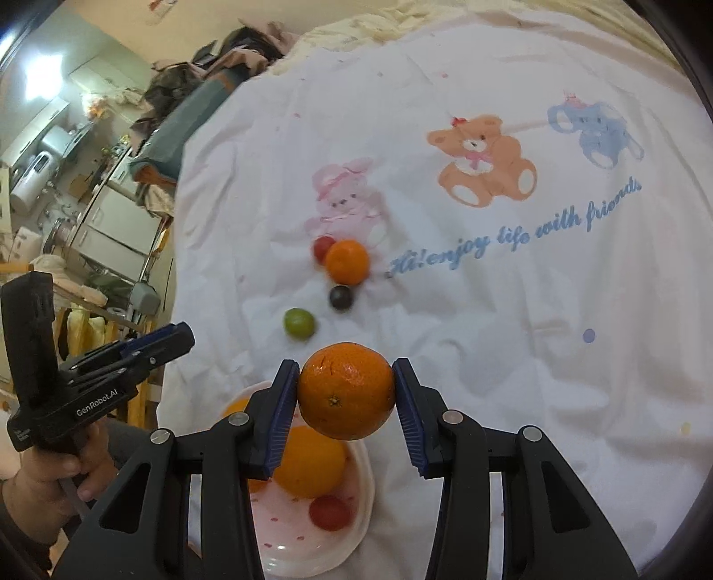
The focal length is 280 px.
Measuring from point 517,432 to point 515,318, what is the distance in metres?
0.084

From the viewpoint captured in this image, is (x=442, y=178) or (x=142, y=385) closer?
(x=442, y=178)

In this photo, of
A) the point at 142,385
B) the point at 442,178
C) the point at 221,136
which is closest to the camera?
the point at 442,178

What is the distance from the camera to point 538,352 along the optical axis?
16.1 cm

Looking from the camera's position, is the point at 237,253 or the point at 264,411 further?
the point at 237,253

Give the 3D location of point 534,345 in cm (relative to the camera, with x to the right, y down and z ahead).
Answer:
(13.7, 3.6, 16.4)

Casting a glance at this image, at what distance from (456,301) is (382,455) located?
0.136m

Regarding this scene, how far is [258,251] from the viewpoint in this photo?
345 millimetres

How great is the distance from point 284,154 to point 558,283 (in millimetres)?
398

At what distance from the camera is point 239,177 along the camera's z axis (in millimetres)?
452

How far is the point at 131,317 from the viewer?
1.715 meters

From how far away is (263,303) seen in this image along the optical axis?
314 millimetres

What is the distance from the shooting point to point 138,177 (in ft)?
1.338

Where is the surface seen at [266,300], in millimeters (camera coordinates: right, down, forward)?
(-93, 5, 313)

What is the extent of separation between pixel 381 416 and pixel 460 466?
4.9 centimetres

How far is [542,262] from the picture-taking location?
0.584 feet

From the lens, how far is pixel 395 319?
0.233 m

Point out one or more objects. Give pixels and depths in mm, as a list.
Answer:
- orange (346, 397): 97 mm
- red fruit (329, 513): 162 mm
- bed (460, 327): 199 mm
